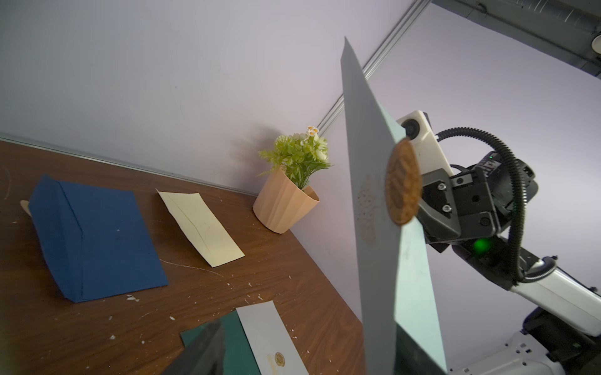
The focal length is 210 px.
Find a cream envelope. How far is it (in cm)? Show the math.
Position in the image: (202, 223)
Opposite edges: (175, 192), (227, 262)
Size in pixels = √((227 − 175)² + (262 − 192)²) = 87 px
Actual size ≈ 20.9 cm
Distance from the camera = focal length × actual size ÷ size in pixels = 210 × 20.9 ÷ 87 = 50.4 cm
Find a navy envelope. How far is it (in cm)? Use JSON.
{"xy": [97, 240], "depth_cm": 31.6}
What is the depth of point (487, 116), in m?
0.61
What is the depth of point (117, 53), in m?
0.37
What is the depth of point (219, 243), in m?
0.49
